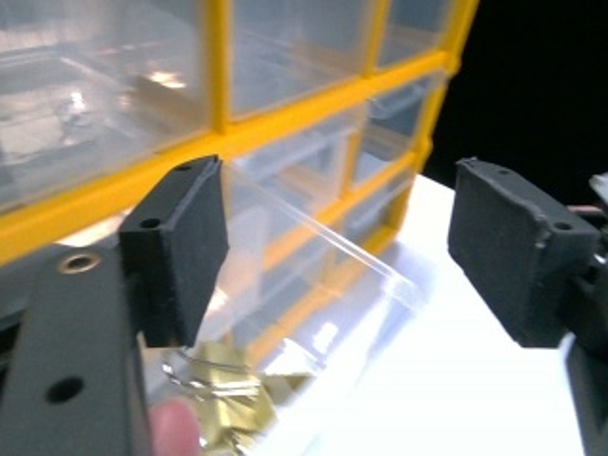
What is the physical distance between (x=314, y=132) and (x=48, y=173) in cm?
13.8

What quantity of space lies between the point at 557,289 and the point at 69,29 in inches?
5.66

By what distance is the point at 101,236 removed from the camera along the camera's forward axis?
0.155 m

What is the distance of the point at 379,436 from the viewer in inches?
11.92

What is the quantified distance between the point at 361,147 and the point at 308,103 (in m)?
0.094

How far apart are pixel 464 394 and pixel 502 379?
0.043m

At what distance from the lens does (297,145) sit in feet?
0.733

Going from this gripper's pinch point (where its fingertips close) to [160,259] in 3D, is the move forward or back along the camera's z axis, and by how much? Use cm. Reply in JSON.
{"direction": "back", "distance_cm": 2.7}

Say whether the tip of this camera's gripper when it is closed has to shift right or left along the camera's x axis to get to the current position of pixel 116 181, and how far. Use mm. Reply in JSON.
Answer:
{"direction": "left", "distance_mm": 74}

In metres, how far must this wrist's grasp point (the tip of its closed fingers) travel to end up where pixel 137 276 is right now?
0.049

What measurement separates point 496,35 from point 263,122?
85.6cm

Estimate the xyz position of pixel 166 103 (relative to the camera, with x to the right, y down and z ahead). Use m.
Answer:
(-0.052, -0.047, 0.157)

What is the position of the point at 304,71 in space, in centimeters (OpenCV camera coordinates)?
(0.1, -8.2, 21.4)

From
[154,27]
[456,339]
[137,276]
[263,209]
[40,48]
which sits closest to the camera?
[137,276]

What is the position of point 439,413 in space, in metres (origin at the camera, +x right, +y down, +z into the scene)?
(0.107, 0.146, 0.322)

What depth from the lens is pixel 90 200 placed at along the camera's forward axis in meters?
0.141

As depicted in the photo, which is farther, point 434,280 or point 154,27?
point 434,280

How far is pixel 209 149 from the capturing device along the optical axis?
0.177 m

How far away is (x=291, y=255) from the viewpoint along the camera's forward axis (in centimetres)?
19.2

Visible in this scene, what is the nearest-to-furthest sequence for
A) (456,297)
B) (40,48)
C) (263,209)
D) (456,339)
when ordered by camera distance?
(40,48) < (263,209) < (456,339) < (456,297)

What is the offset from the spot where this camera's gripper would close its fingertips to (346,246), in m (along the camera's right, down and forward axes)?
(0.011, 0.012, 0.057)

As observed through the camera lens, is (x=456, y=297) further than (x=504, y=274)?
Yes

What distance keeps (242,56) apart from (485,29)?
87.2cm

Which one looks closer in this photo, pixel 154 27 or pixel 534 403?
pixel 154 27

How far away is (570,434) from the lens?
0.320 m

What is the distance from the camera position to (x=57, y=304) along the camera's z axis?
0.216 ft

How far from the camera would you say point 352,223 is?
0.339 metres
